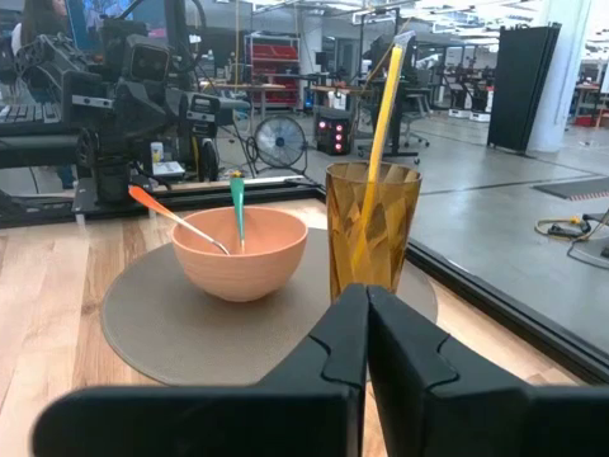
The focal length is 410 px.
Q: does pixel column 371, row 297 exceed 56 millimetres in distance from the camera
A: yes
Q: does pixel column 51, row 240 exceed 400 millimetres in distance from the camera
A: yes
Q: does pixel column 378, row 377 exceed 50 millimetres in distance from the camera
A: yes
